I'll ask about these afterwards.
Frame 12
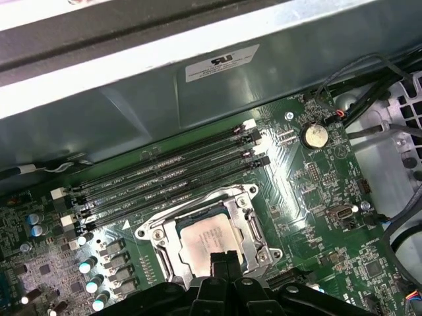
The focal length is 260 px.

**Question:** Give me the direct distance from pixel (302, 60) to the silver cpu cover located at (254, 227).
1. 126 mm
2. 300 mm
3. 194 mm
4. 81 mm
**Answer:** 1

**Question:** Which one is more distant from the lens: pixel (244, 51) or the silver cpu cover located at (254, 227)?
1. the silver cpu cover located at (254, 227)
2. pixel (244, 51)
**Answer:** 1

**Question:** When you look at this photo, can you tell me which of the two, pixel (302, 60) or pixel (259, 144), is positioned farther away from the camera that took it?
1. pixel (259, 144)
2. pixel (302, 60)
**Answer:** 1

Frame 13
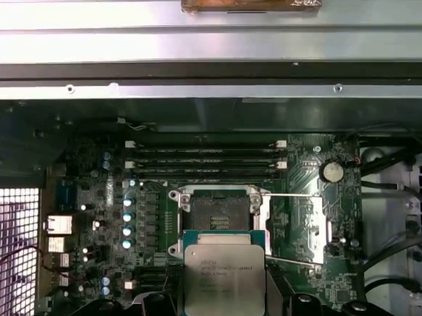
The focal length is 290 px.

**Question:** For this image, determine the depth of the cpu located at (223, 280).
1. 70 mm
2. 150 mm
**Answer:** 2

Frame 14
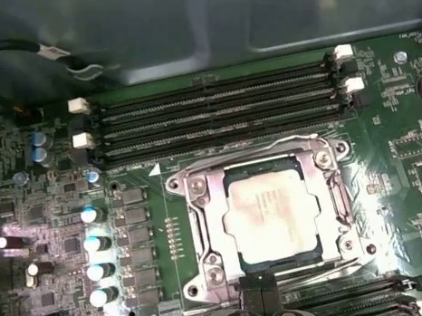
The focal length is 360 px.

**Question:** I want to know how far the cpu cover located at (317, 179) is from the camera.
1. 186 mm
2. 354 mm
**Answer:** 1

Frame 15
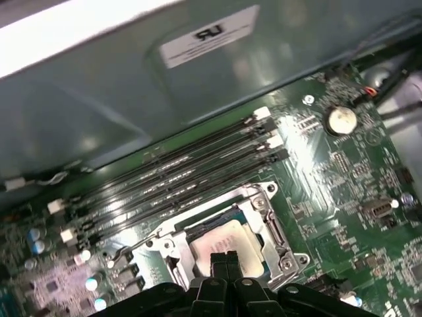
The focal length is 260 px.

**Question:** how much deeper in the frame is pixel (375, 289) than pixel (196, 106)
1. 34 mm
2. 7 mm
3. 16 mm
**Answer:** 1

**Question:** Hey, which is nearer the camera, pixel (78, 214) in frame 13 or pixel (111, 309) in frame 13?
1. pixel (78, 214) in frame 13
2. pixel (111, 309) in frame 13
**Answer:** 2

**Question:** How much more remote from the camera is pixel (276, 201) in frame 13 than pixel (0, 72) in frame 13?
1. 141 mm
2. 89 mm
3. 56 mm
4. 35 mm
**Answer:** 1

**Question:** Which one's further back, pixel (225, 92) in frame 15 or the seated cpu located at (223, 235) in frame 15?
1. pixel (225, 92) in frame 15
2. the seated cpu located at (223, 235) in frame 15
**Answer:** 2

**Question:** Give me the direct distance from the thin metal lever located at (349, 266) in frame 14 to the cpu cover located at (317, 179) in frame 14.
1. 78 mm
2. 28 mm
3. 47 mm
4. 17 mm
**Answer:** 3

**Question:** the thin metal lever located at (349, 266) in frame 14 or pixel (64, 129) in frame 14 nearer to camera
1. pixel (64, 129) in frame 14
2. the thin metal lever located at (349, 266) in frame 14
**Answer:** 2

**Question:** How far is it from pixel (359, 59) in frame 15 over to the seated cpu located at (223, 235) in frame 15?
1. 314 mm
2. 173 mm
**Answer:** 2

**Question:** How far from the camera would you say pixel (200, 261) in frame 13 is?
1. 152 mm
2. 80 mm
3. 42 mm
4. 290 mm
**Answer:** 1

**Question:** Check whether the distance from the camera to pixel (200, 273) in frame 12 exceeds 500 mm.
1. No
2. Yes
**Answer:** 1

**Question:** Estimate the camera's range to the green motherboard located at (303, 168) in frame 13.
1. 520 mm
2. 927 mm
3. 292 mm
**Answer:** 3

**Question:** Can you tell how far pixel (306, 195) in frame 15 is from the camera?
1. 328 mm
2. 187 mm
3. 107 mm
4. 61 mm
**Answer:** 2

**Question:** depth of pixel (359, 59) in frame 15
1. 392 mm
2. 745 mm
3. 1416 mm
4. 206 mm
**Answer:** 4

